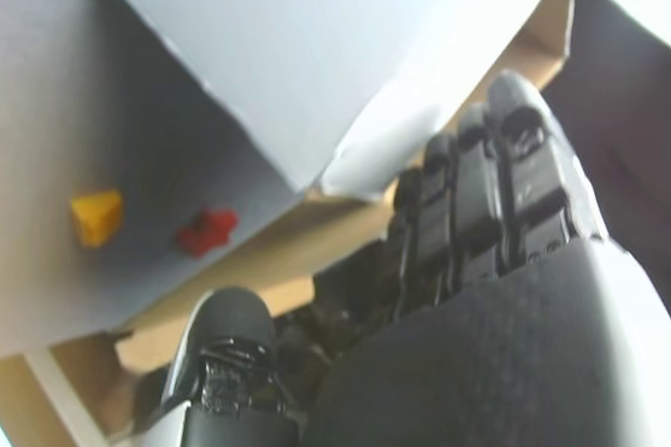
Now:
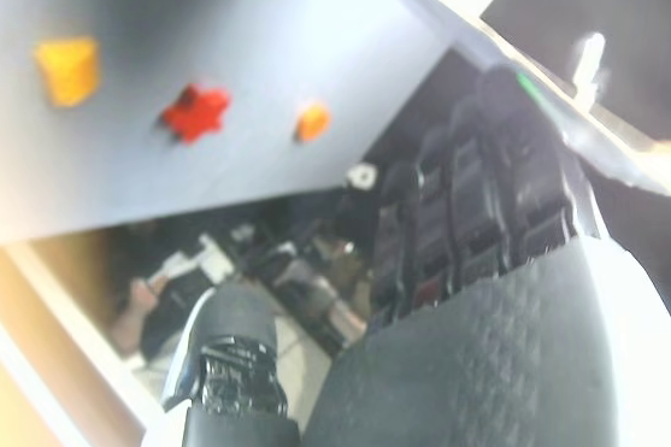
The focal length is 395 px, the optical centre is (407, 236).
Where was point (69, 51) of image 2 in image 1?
[99, 202]
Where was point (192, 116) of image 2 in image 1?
[201, 233]
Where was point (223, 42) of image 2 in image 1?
[236, 176]
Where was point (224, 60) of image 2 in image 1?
[236, 189]
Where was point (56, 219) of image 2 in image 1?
[68, 331]
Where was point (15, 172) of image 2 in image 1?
[37, 298]
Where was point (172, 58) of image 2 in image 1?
[189, 194]
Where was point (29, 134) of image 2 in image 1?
[55, 267]
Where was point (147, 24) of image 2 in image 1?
[169, 173]
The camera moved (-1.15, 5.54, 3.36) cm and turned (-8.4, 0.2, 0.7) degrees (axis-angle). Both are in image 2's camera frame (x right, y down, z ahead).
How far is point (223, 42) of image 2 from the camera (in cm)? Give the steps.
Match in image 1: (236, 176)
Lens distortion: small
With the camera's turn undone = (236, 176) rotated by (8.4, -0.2, -0.7) degrees = (227, 117)
Parallax in y = 117 − 42 = 75 px
Pixels from centre = 117 − 236 = -119 px
Depth = (focal length × move down − pixels from centre × move ahead) ÷ parallax = (395 × 5.54 − (-119) × 3.36) ÷ 75 = (2188.3 − (-399.84)) ÷ 75 = 2588.14 ÷ 75 = 34.5 cm
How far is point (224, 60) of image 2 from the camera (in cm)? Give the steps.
Match in image 1: (236, 189)
Lens distortion: small
With the camera's turn undone = (236, 189) rotated by (8.4, -0.2, -0.7) degrees = (229, 131)
Parallax in y = 131 − 60 = 71 px
Pixels from centre = 131 − 236 = -105 px
Depth = (focal length × move down − pixels from centre × move ahead) ÷ parallax = (395 × 5.54 − (-105) × 3.36) ÷ 71 = (2188.3 − (-352.8)) ÷ 71 = 2541.1 ÷ 71 = 35.8 cm
